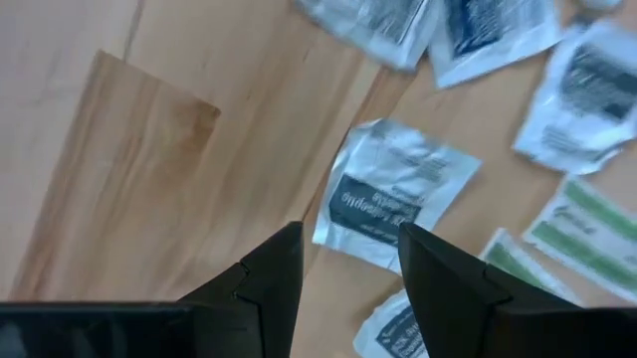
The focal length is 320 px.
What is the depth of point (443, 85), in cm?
11.6
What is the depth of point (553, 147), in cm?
12.4
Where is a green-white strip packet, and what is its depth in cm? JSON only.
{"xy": [503, 254], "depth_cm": 13.7}
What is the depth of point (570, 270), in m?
0.144
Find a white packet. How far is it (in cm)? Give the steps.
Location: (401, 174)
Edges: (361, 257), (421, 133)
Size in pixels = √((421 - 361)² + (257 - 133)²) = 138 px
Real size ≈ 5.4 cm
Distance from the camera = focal length × real size / size in pixels = 320 × 5.4 / 138 = 12.5 cm
